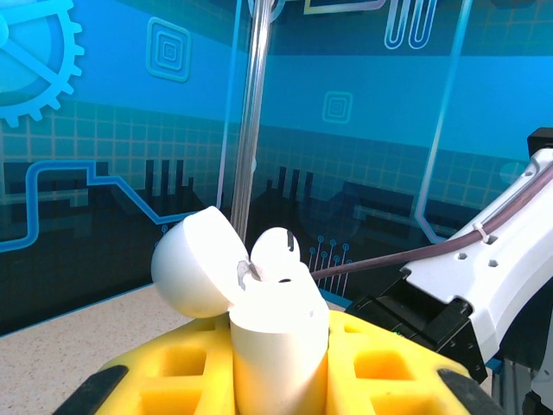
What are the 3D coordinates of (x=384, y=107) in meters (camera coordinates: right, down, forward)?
(0.251, -0.230, 0.777)

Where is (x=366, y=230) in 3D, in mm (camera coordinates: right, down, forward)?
(224, 58, 834)

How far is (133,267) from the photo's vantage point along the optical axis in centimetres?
78.6

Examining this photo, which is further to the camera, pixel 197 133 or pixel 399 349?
pixel 197 133

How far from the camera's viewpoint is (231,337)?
0.229 feet

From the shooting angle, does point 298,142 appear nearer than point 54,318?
No

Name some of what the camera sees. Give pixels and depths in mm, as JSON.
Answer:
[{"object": "white charging case", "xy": [278, 333], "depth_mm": 61}]

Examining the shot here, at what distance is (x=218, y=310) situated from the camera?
0.070m

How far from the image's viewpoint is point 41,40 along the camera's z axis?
0.540m

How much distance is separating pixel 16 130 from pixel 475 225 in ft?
2.143

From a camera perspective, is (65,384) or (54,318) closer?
(65,384)

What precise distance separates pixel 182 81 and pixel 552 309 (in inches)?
35.47

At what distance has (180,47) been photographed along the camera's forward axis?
75.2cm

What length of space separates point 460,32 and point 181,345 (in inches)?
32.39

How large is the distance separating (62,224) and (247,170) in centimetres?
50.5

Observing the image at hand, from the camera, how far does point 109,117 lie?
2.163ft

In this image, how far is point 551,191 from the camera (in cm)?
23.3

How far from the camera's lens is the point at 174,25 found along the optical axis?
28.60 inches
